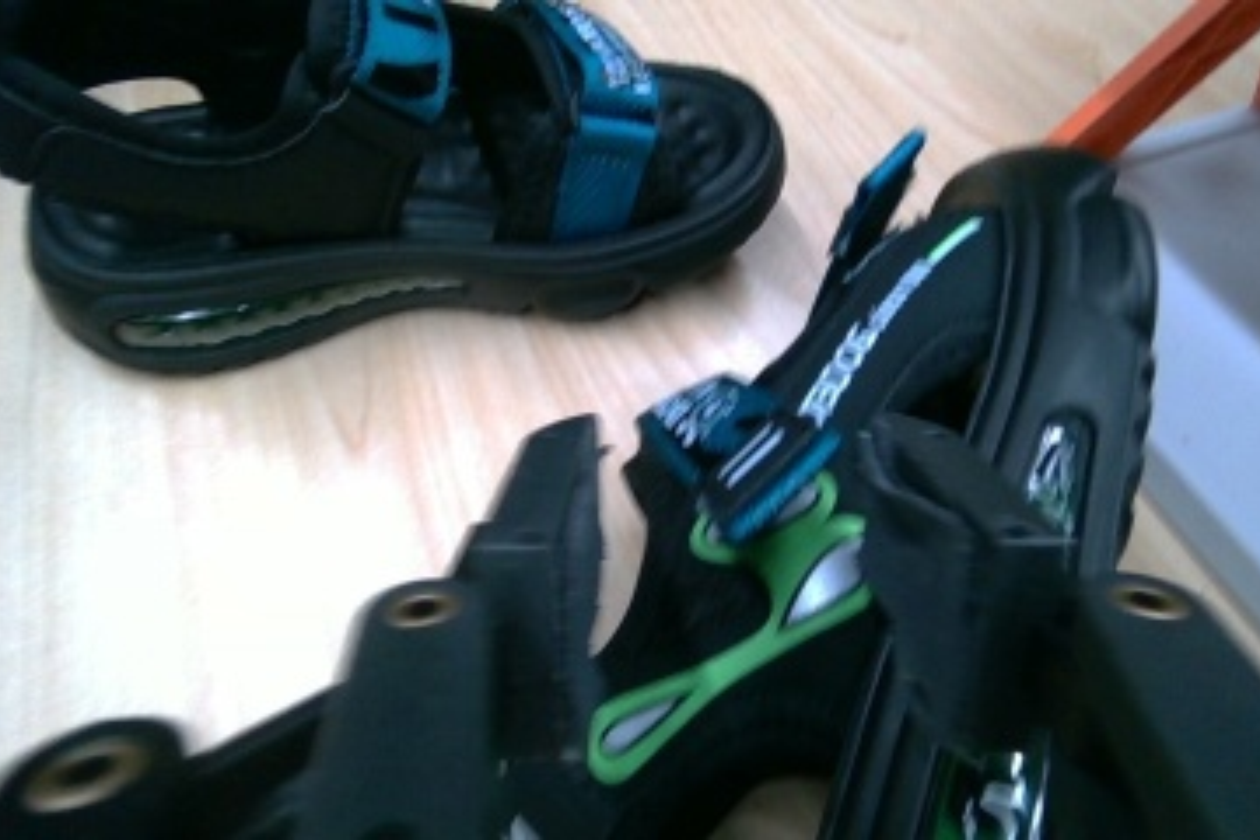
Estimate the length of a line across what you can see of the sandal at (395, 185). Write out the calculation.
Actual span: about 16.5 cm
Edges: (33, 185), (778, 185)
Span in pixels = 778 - 33 = 745 px
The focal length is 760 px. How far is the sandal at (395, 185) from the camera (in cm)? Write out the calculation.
Distance from the camera = focal length * actual span / span in pixels = 760 * 16.5 / 745 = 16.8 cm
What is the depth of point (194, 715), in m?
0.15
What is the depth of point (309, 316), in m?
0.19
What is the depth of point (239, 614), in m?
0.16
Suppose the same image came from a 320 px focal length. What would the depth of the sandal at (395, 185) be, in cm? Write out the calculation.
Distance from the camera = focal length * actual span / span in pixels = 320 * 16.5 / 745 = 7.1 cm
